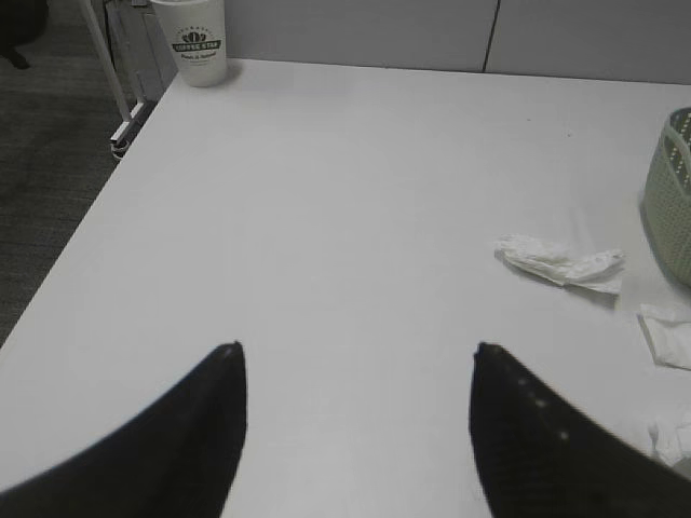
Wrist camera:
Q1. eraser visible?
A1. Nope.

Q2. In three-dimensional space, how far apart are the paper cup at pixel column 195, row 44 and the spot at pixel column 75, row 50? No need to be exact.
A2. 167 centimeters.

